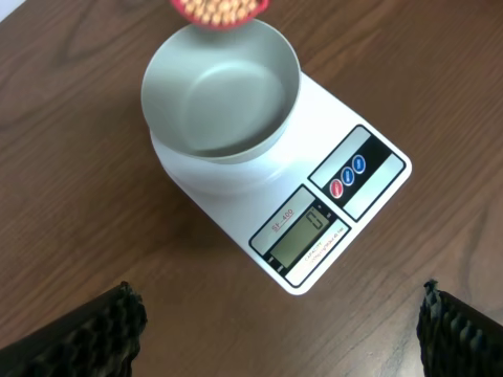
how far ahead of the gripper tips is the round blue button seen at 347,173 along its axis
19.5 cm
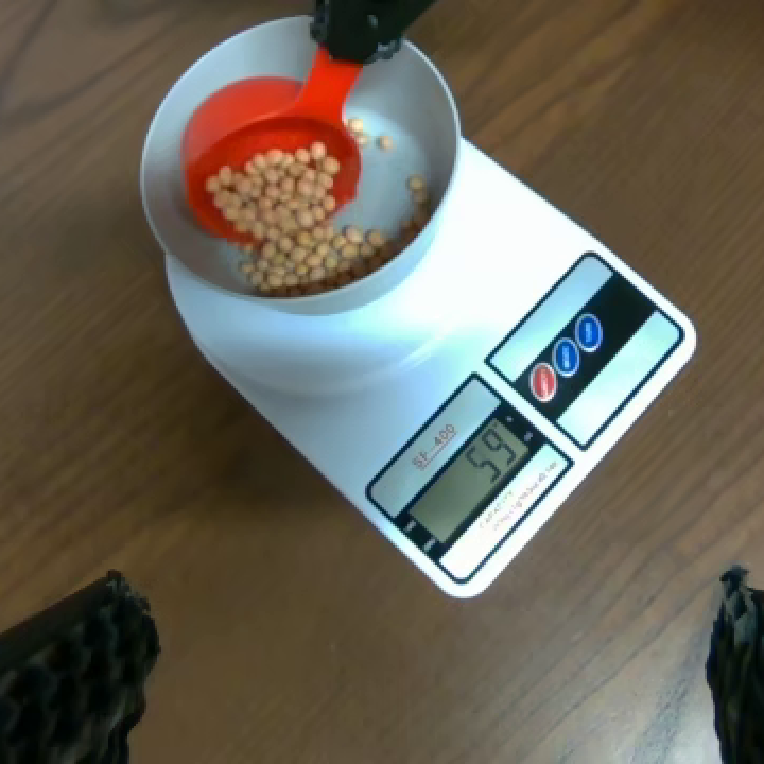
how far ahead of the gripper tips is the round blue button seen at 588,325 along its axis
20.2 cm
